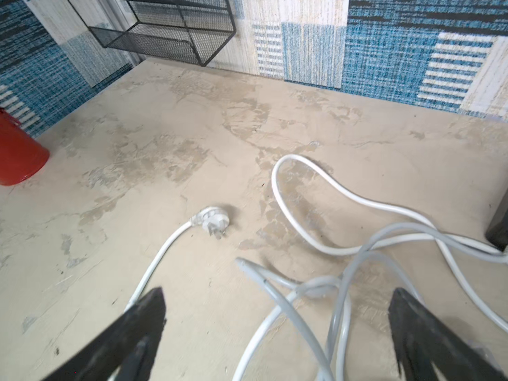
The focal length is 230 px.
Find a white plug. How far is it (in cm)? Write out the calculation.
Pixel: (212, 217)
Opposite edges: (205, 230), (218, 207)
Size in pixels = √((218 − 205)² + (230 − 207)²) = 26 px
True size ≈ 3.3 cm
Distance from the camera = focal length × true size / size in pixels = 230 × 3.3 / 26 = 29.2 cm
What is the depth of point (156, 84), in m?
0.59
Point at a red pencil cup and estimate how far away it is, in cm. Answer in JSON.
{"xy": [7, 168], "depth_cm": 41.6}
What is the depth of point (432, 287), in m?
0.25
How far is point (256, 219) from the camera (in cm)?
32.3
